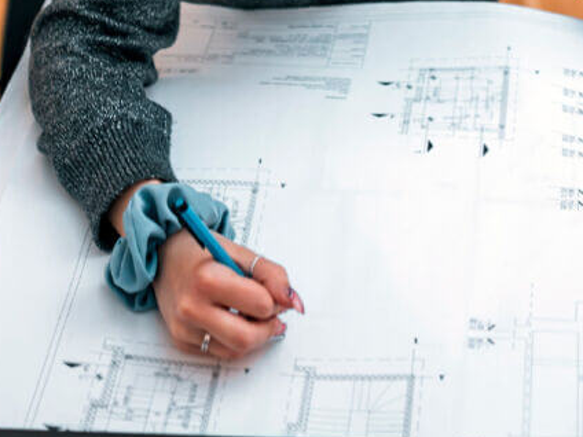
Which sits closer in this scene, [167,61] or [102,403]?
[102,403]

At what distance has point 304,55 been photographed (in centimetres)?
91

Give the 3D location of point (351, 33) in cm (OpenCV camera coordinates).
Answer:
(4, -13, 93)

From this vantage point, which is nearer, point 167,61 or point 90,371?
point 90,371

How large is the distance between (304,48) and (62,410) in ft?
1.18

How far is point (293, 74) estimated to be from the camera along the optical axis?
888 mm

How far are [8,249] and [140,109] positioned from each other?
5.1 inches

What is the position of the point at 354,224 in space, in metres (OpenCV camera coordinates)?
(0.04, 0.00, 0.76)

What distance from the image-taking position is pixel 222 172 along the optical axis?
0.81 metres

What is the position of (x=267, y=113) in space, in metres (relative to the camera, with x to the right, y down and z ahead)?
(-0.02, -0.07, 0.85)

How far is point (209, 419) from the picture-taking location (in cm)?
65

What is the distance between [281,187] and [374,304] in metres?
0.12

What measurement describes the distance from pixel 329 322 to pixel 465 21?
0.32 m

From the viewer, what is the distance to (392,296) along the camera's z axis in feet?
2.34

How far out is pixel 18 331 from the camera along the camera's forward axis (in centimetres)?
70

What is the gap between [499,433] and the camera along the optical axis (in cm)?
64

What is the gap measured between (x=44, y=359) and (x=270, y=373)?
121mm

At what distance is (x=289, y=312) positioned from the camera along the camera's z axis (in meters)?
0.71

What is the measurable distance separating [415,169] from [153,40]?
0.70ft

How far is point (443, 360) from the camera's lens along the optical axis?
26.6 inches
